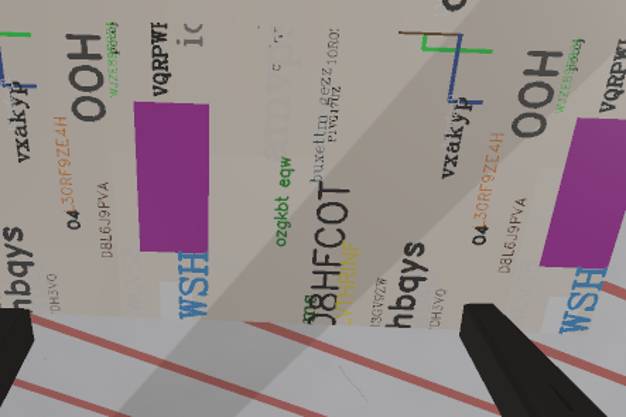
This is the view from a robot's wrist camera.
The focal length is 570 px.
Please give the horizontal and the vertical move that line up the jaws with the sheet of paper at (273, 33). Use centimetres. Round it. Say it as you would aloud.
Right one centimetre, up three centimetres.

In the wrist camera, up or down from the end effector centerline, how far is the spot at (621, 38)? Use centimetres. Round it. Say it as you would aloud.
Up three centimetres.

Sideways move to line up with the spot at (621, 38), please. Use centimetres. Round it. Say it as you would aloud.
Right fourteen centimetres.

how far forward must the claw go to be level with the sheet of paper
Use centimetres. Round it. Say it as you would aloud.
Thirteen centimetres.

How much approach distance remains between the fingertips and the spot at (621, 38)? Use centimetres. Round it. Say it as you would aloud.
Twelve centimetres.

